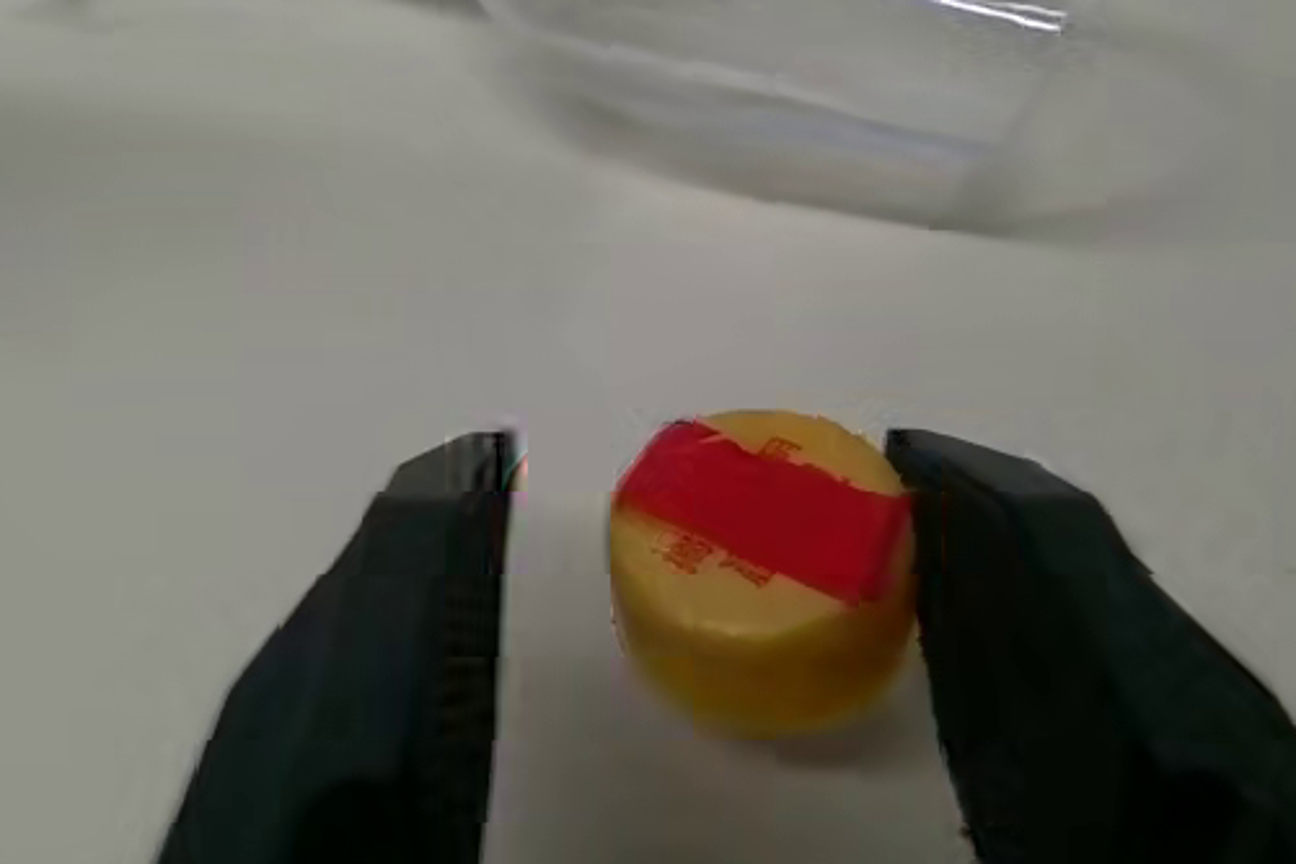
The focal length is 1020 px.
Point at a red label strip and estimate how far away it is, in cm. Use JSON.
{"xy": [826, 534], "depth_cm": 8.9}
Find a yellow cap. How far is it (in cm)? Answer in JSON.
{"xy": [761, 653], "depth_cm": 8.5}
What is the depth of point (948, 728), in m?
0.088
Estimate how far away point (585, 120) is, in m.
0.173
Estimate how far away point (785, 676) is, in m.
0.086
